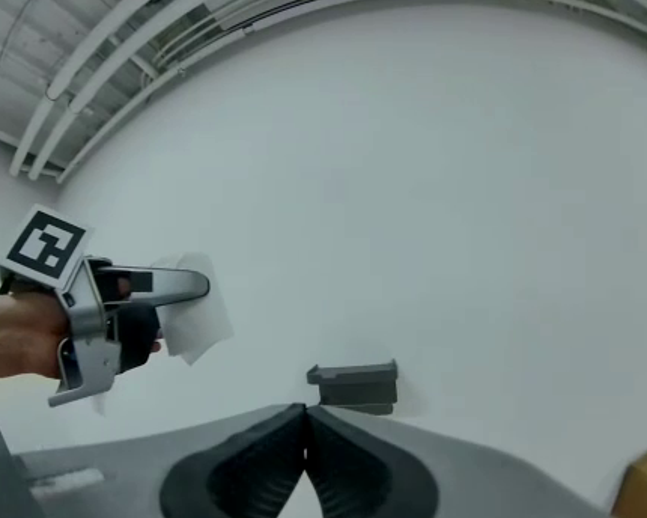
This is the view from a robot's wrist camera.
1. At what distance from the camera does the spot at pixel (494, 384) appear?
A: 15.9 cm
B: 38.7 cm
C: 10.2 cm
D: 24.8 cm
B
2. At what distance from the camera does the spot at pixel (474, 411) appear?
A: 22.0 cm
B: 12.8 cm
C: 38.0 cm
C
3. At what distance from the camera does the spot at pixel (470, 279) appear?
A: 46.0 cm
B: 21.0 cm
A
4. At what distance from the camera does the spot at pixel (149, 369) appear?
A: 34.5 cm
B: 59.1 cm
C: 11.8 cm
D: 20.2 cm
B
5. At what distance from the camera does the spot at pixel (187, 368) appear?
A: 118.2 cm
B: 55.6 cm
B
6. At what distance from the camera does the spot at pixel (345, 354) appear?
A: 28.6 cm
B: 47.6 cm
B
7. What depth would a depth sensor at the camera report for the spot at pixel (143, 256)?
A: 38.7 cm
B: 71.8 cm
B
